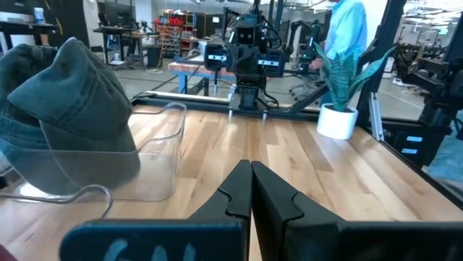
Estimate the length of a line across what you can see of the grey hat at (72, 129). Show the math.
Actual size ≈ 18.5 cm
Endpoints: (27, 80), (122, 184)
Apparent size = sqrt((122 - 27)^2 + (184 - 80)^2) = 141 px
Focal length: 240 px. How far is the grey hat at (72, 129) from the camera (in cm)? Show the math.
Depth = focal length * actual size / apparent size = 240 * 18.5 / 141 = 31.5 cm
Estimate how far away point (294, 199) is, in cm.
6.9
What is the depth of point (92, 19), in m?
3.731
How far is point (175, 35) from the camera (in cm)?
389.1
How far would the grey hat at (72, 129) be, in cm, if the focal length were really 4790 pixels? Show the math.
Depth = focal length * actual size / apparent size = 4790 * 18.5 / 141 = 628.5 cm
